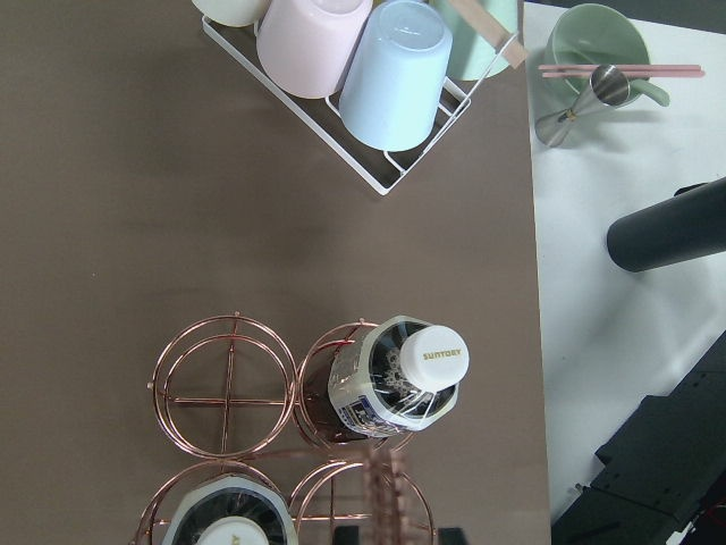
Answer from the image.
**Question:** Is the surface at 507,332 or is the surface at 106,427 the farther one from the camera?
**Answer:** surface at 507,332

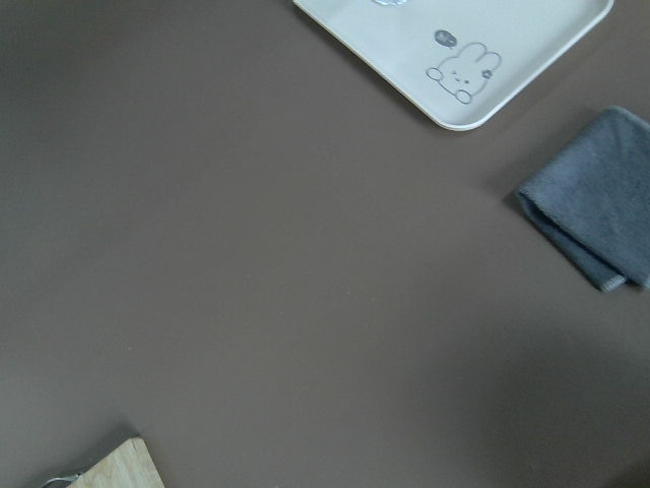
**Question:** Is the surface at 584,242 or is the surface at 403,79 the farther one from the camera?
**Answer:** surface at 403,79

